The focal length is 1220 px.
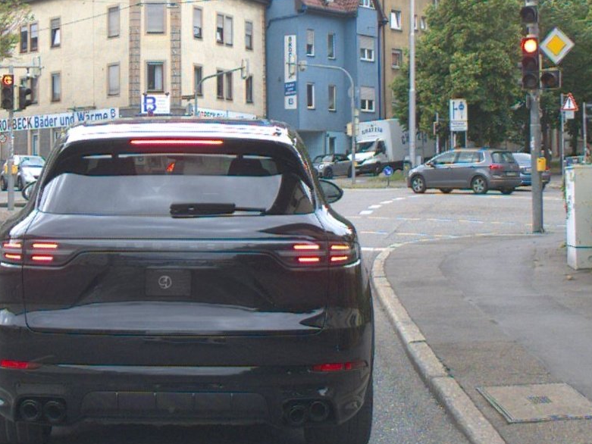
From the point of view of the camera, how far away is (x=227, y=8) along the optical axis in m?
74.0

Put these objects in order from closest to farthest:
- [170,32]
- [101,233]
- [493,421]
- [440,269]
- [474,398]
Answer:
[101,233]
[493,421]
[474,398]
[440,269]
[170,32]

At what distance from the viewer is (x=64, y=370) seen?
5.51 metres

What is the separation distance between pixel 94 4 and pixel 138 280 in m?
67.2

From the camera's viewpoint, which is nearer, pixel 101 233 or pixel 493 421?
pixel 101 233

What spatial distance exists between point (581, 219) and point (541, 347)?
4840 mm

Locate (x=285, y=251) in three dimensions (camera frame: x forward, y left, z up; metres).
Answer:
(5.57, 0.05, -0.13)

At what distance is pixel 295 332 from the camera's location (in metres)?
5.70

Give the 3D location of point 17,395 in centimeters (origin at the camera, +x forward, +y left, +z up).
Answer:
(554, 127, -76)

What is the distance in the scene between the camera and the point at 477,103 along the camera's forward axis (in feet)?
217

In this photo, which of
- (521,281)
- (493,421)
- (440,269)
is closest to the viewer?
(493,421)

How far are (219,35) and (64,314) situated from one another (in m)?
69.2

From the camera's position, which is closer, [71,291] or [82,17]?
[71,291]

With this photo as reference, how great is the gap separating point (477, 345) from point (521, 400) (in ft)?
5.50

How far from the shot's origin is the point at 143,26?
6810 cm

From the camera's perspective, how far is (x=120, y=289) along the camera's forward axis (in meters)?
5.40

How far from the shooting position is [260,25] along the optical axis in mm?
78114

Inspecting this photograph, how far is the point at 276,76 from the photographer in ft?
258

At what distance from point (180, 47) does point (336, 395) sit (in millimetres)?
64264

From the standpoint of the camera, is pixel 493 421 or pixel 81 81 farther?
pixel 81 81

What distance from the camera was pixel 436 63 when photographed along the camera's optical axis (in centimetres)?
6636

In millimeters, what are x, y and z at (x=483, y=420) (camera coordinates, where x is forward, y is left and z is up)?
(6923, -1017, -1034)

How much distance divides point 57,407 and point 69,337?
1.01 feet
